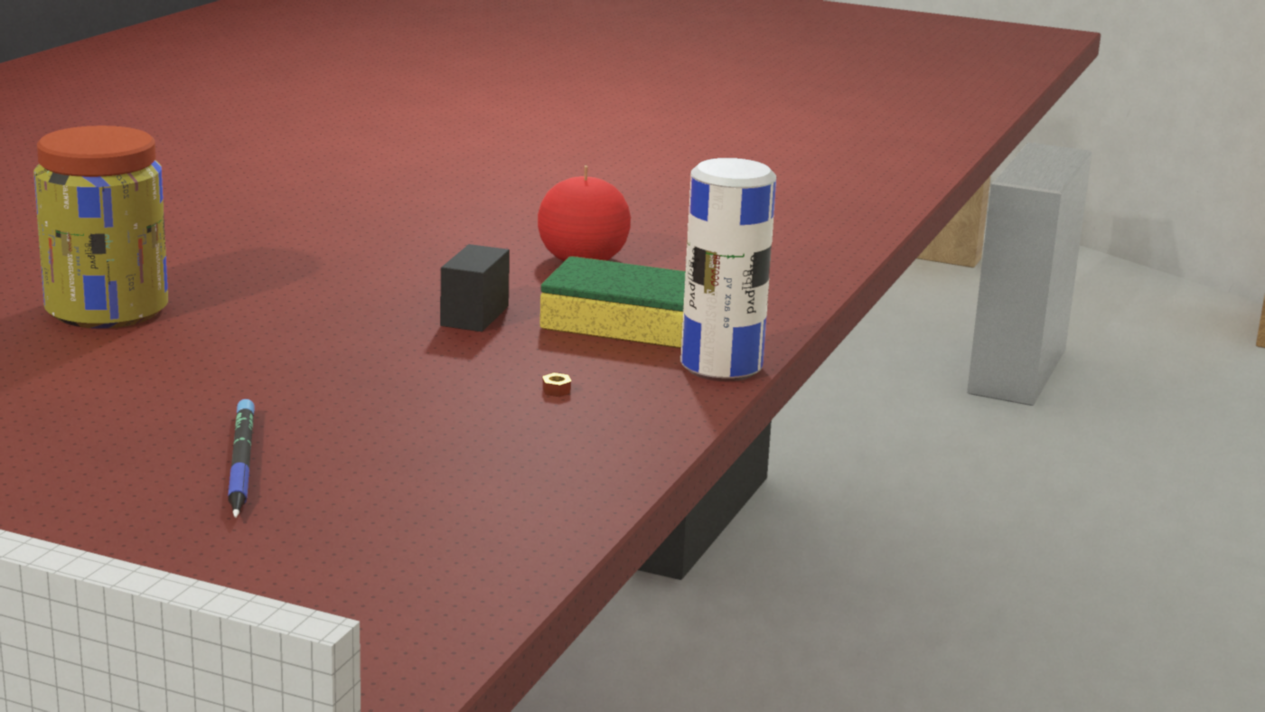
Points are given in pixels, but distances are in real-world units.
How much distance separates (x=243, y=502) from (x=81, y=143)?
0.34 m

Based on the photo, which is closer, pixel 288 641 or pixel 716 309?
pixel 288 641

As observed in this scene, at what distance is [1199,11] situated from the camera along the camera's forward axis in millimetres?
4158

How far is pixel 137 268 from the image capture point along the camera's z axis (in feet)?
4.07

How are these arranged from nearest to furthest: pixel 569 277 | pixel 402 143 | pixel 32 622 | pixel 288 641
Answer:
pixel 288 641, pixel 32 622, pixel 569 277, pixel 402 143

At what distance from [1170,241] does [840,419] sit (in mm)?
1257

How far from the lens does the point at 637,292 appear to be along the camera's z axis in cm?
126.1

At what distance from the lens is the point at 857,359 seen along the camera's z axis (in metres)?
3.78

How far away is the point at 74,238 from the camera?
47.99 inches

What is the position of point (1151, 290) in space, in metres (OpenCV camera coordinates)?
(1.162, -0.147, 4.247)

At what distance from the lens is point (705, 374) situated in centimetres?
120.3

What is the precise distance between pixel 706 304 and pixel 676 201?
39.1 centimetres

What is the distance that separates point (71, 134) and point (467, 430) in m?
0.35

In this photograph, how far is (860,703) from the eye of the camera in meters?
2.58

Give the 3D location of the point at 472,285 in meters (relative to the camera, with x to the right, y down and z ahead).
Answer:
(-0.106, -0.046, 1.260)

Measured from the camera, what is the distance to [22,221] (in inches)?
56.99
